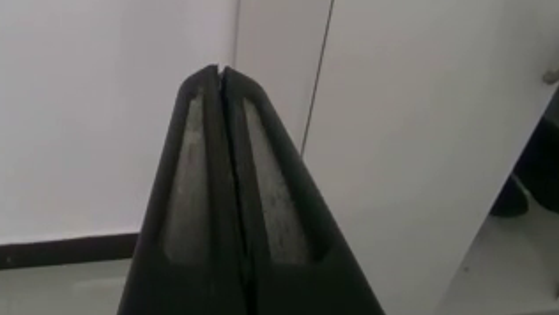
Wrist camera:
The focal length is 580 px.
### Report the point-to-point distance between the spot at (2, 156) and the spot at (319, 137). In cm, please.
About 46.6 cm.

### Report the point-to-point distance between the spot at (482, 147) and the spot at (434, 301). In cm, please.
About 29.4 cm.

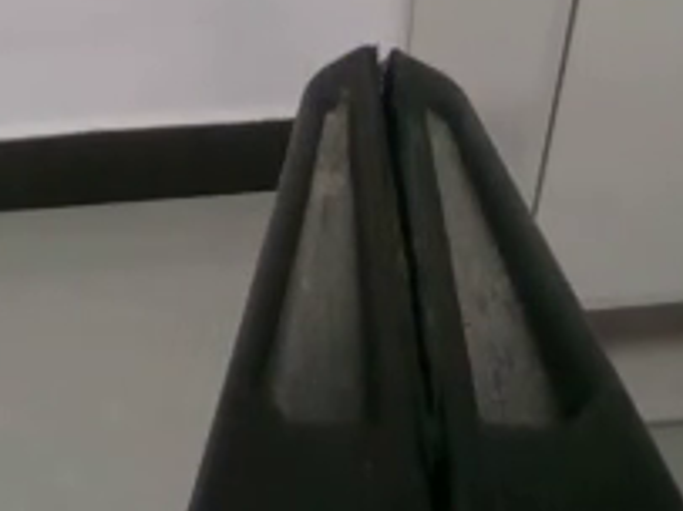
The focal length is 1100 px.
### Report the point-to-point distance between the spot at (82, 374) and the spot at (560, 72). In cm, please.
About 36.9 cm.

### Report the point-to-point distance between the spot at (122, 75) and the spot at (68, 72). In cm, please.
About 3.4 cm.

